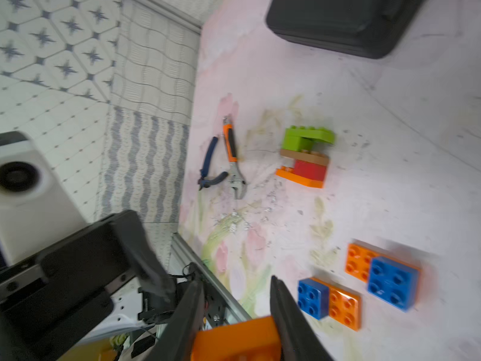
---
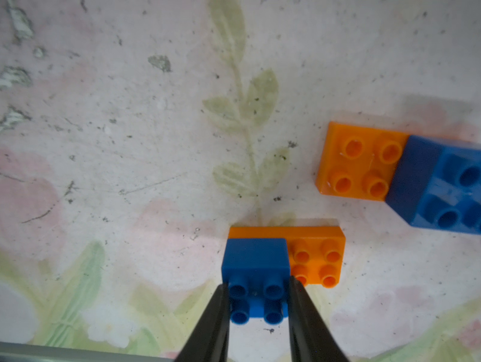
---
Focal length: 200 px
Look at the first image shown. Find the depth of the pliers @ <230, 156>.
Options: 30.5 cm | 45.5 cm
45.5 cm

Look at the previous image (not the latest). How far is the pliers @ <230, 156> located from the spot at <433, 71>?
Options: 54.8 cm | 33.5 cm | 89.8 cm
33.5 cm

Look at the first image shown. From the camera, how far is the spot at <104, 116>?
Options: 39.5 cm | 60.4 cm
60.4 cm

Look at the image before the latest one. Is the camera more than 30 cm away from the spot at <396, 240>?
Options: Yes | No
No

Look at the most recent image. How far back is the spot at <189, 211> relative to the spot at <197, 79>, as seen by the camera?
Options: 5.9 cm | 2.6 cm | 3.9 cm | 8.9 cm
2.6 cm

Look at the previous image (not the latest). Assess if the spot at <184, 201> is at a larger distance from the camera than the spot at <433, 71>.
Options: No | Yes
Yes

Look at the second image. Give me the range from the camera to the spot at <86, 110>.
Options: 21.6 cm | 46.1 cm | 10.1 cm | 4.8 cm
10.1 cm

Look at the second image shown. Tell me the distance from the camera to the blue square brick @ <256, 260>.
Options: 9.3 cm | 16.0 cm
9.3 cm

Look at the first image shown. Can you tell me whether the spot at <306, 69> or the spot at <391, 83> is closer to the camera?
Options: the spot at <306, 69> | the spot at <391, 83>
the spot at <391, 83>

